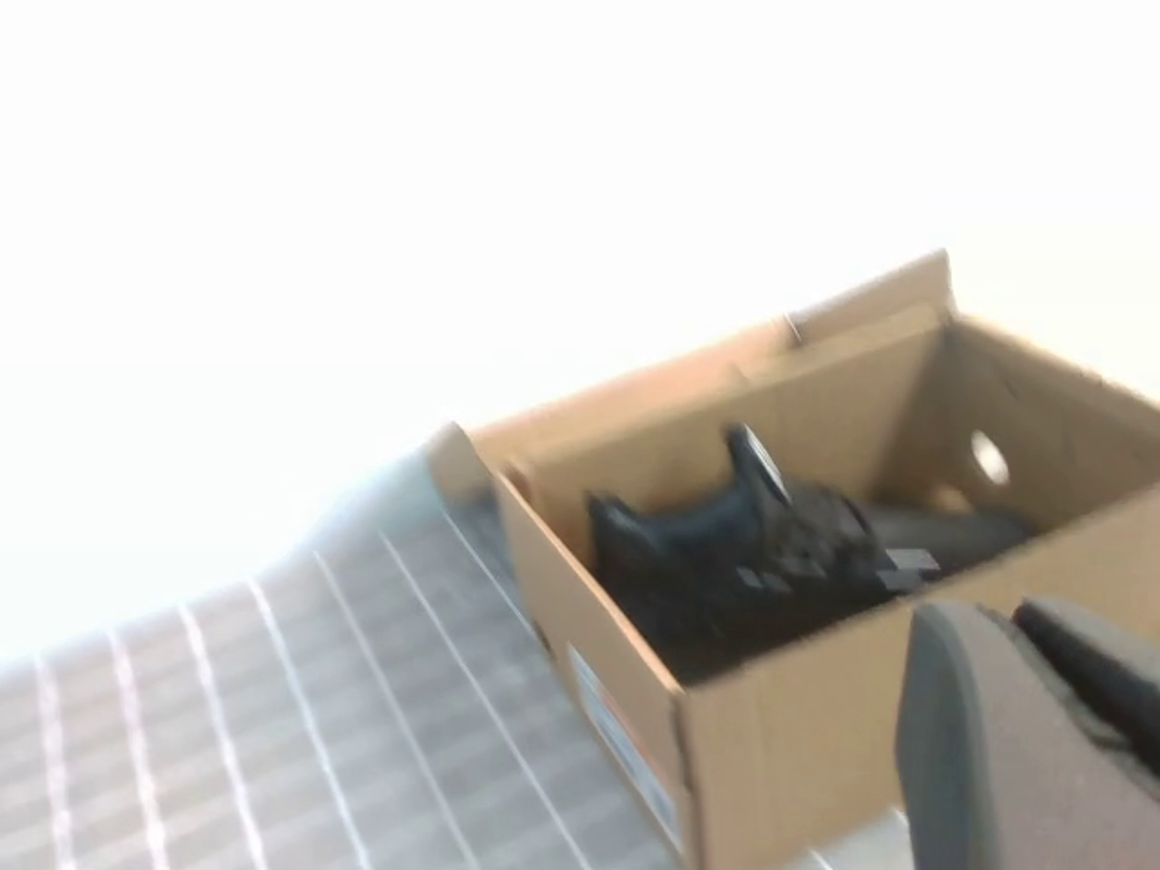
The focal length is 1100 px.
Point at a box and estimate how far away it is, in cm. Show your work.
Pixel: (464, 457)
Opposite edges: (432, 472), (946, 267)
Size in pixels = sqrt((946 - 432)^2 + (472 - 267)^2) = 553 px
Real size: about 36.9 cm
Distance from the camera = focal length * real size / size in pixels = 1100 * 36.9 / 553 = 73.4 cm
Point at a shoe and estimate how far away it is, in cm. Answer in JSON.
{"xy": [744, 571], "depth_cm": 59.9}
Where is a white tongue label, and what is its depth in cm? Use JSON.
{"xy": [908, 560], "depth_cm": 61.6}
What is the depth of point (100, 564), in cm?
73.9
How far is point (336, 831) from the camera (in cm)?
58.0
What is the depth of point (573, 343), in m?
0.820
